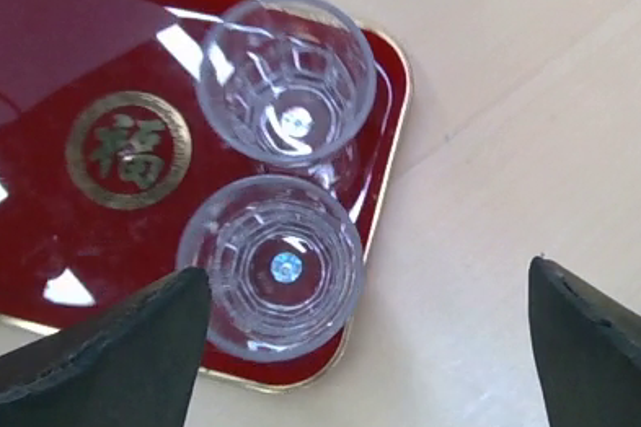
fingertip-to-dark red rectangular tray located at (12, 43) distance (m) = 0.240
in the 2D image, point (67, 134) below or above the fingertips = above
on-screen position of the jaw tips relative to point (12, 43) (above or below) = below
